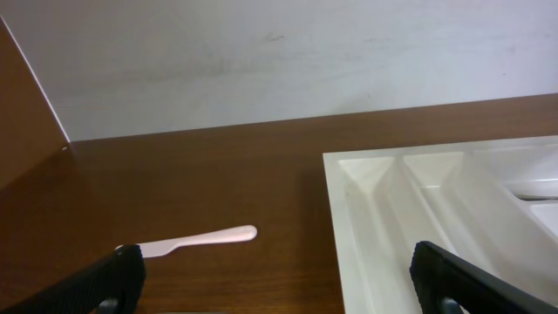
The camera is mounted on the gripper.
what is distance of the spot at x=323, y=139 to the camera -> 514 mm
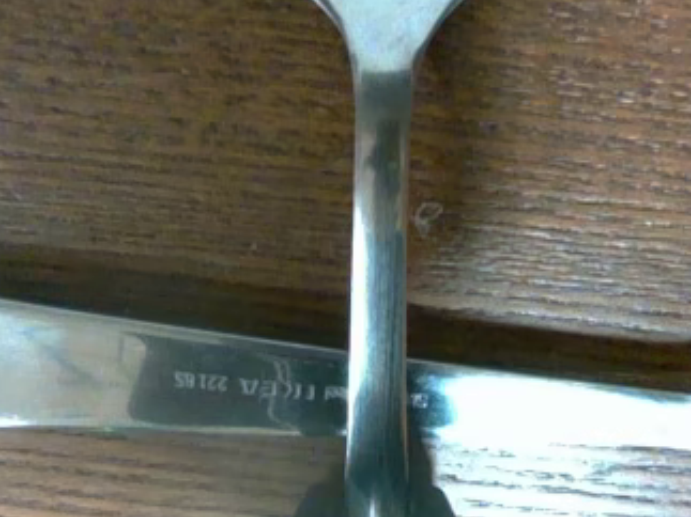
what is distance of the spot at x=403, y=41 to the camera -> 75 mm
